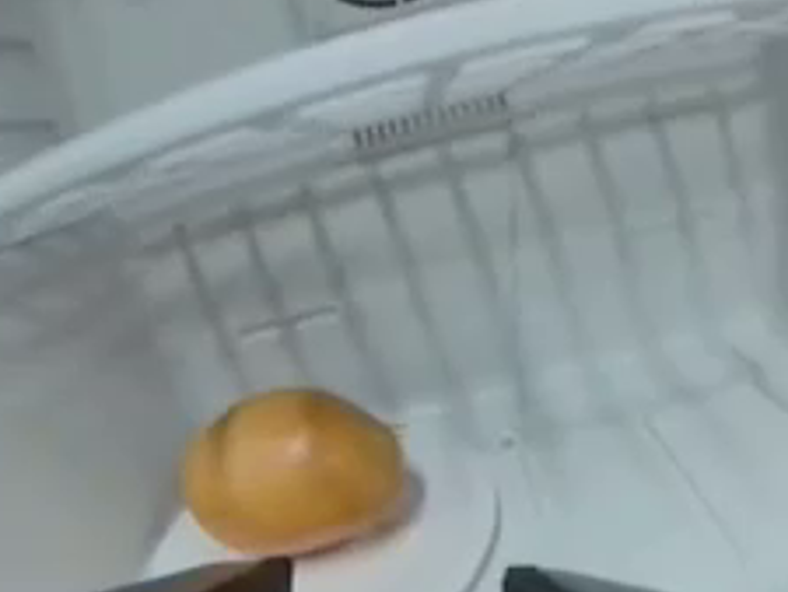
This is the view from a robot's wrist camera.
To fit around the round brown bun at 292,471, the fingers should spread 8.5 cm.
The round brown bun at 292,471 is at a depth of 17.9 cm.
